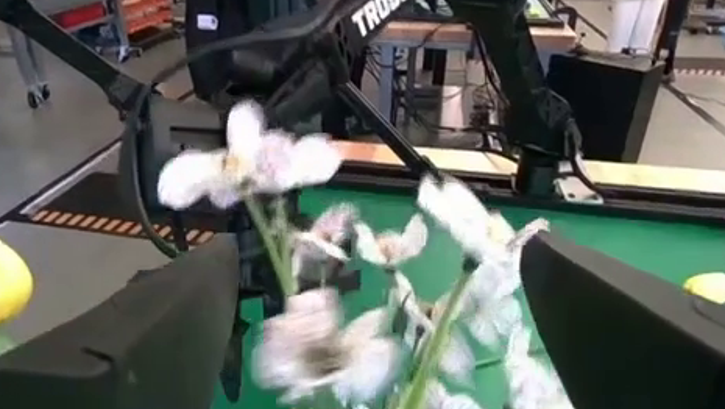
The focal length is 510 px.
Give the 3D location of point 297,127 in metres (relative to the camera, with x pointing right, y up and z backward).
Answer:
(-0.047, 0.055, -0.353)

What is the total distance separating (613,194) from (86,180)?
106.28 inches

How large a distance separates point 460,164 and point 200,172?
0.63 meters

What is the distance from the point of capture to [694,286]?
56.1 centimetres

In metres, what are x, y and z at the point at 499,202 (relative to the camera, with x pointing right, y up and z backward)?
(0.204, 0.005, -0.777)

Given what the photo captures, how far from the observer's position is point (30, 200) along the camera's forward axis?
2.43 metres

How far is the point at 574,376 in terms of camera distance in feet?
0.31

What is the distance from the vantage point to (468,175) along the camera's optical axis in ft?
2.74

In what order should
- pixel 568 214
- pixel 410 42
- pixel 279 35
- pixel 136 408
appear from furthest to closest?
pixel 410 42
pixel 568 214
pixel 279 35
pixel 136 408

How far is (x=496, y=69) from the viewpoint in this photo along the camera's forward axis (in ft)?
1.99

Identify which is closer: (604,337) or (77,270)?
(604,337)

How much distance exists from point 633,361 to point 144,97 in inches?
12.65

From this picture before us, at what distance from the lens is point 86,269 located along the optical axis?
1.99m

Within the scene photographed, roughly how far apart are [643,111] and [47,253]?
9.855 ft

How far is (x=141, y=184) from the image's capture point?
0.32m

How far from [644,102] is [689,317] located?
308.3 cm

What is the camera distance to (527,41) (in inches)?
22.26

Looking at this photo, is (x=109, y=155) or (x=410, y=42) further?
(x=109, y=155)

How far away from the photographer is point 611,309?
0.08m

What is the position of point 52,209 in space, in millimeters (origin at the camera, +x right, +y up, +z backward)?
(-1555, -29, -2405)

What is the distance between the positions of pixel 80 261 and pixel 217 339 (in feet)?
7.47

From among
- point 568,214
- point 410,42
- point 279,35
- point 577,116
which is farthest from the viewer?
point 577,116

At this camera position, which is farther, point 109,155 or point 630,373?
point 109,155
